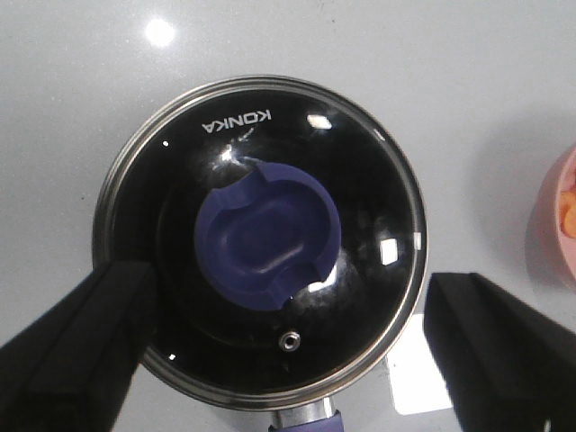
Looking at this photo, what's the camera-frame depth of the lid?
Roughly 23.5 cm.
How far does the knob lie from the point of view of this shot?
Roughly 18.7 cm.
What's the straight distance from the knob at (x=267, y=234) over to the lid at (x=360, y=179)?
Roughly 7.1 cm.
